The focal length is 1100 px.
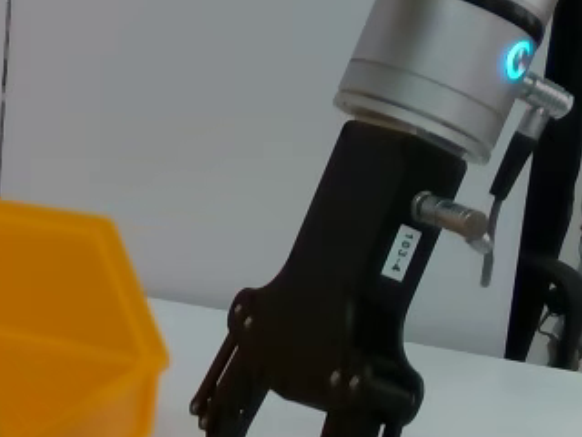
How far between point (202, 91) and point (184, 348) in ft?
0.68

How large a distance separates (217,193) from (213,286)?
7.2 cm

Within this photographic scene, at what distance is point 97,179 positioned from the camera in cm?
85.1

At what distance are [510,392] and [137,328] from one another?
0.30 meters

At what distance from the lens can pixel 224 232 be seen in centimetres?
83.6

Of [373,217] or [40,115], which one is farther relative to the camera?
[40,115]

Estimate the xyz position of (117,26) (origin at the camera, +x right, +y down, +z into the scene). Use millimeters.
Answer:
(-131, -146, 830)

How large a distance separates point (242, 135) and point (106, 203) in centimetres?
12.2

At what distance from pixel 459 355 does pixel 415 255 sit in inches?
16.80

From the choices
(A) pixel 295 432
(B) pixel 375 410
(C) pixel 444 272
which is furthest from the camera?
(C) pixel 444 272

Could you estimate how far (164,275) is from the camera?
0.85 meters

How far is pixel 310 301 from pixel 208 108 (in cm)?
47.8

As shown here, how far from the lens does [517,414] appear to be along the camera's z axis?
66.8 cm

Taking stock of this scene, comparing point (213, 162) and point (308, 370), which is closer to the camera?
point (308, 370)

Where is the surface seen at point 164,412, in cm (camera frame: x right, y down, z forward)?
(-6.9, 10.6, 60.3)

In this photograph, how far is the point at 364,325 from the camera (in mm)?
355

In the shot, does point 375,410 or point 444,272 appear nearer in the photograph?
point 375,410

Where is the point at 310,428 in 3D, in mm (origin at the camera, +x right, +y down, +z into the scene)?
(10, 114, 603)

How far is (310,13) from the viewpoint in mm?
802

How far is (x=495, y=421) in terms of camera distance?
0.65 m

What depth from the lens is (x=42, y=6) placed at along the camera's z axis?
33.05 inches

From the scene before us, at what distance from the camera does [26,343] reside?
503mm

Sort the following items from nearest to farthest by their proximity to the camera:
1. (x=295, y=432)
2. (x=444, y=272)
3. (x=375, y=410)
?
(x=375, y=410)
(x=295, y=432)
(x=444, y=272)
